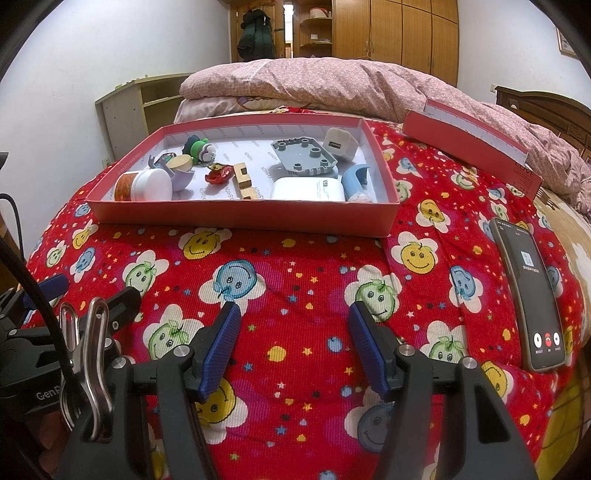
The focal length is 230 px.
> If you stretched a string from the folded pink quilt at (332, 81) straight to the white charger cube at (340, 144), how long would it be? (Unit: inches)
The straight-line distance between the folded pink quilt at (332, 81) and the white charger cube at (340, 144) is 22.5 inches.
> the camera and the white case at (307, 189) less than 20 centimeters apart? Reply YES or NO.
YES
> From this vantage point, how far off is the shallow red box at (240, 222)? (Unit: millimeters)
From where the picture was taken, the shallow red box at (240, 222) is about 153 millimeters away.
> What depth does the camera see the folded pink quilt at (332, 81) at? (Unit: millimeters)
Relative to the camera, the folded pink quilt at (332, 81) sits at a depth of 571 millimeters.
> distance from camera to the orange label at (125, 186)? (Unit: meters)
In camera coordinates, the orange label at (125, 186) has a depth of 0.145 meters.
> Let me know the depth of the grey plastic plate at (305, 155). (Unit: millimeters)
Relative to the camera, the grey plastic plate at (305, 155) sits at a depth of 196 millimeters.
